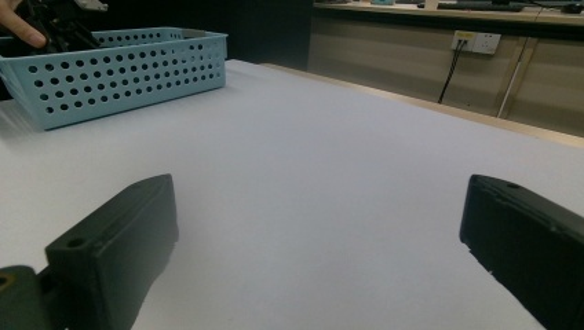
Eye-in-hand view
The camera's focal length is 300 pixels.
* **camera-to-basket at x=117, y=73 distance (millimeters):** 380
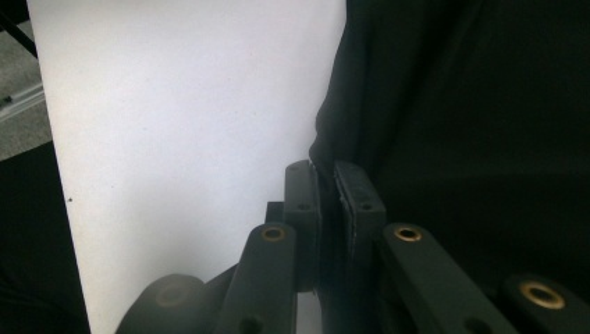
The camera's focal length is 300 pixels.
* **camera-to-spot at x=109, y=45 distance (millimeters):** 180
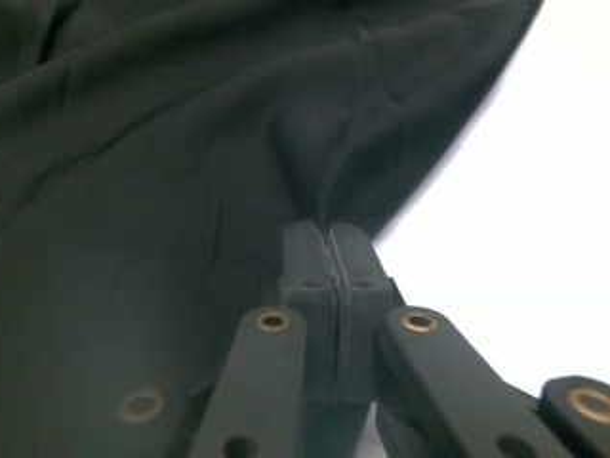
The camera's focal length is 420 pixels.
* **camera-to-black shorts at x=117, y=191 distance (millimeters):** 140
